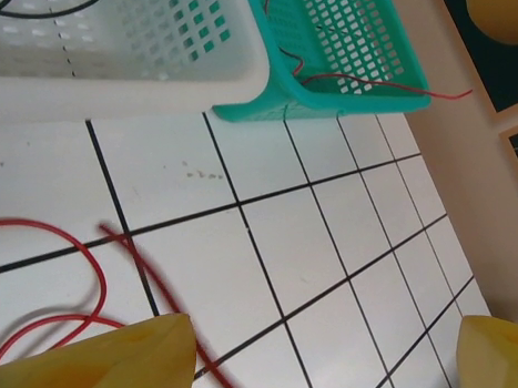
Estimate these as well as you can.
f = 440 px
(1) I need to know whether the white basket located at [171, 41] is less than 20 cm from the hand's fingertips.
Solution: no
